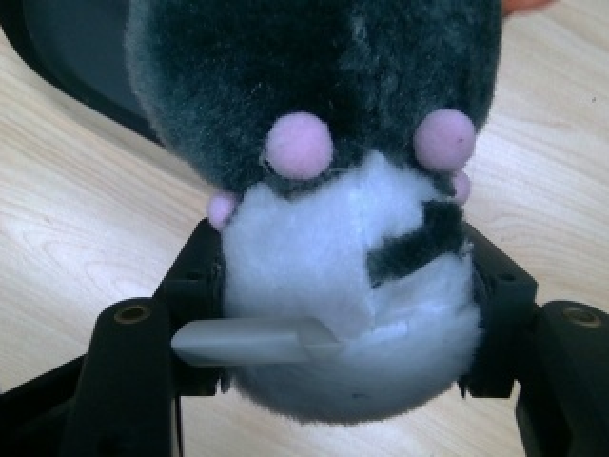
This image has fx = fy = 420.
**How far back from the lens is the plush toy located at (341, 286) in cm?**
It's about 6.0 cm away.

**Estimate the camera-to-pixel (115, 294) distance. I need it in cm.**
Roughly 26.4 cm from the viewpoint.

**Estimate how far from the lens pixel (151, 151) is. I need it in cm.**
It's 26.3 cm away.

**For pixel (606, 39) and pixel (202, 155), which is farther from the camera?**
Farther: pixel (606, 39)

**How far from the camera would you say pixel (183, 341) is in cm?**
Around 6.4 cm.

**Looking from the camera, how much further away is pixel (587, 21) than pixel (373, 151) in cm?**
Approximately 20.7 cm.

